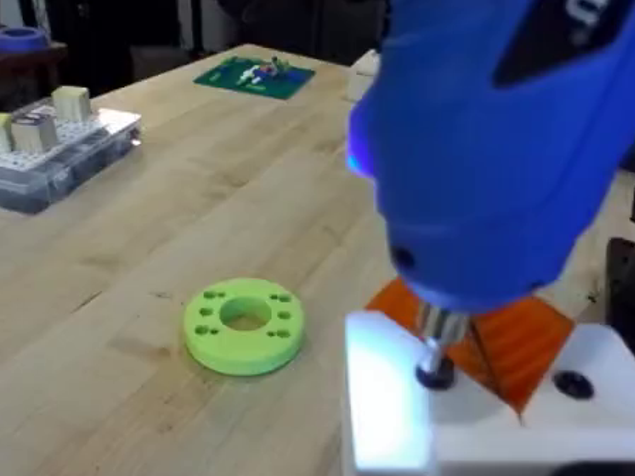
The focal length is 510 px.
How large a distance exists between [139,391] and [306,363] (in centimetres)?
11.7

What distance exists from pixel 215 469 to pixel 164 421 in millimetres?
48

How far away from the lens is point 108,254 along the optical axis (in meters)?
0.46

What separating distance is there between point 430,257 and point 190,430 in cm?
29.1

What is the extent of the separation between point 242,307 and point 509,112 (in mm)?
356

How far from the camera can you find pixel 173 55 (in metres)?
3.23

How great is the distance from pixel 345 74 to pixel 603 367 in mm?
904

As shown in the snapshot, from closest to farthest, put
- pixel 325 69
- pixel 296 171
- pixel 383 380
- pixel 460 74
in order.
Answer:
pixel 460 74, pixel 383 380, pixel 296 171, pixel 325 69

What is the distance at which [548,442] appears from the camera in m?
0.07

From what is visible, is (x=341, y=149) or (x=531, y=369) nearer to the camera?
(x=531, y=369)

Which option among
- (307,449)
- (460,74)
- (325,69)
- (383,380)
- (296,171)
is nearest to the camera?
(460,74)

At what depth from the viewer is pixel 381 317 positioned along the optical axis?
10.9 cm

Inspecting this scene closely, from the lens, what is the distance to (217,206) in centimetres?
54.1

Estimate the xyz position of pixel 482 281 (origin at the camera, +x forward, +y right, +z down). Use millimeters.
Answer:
(81, 26, 7)

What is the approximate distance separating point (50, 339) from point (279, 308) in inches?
6.63

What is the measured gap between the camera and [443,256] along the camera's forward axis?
8.1cm

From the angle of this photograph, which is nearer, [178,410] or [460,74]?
[460,74]

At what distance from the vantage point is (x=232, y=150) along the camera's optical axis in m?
0.65

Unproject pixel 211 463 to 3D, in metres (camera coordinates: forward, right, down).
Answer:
(0.312, -0.064, 0.138)

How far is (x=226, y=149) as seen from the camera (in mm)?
655

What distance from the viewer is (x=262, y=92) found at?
82.6 centimetres

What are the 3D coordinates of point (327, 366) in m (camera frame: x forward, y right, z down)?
(0.379, 0.007, 0.095)

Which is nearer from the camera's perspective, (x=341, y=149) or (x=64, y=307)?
(x=64, y=307)
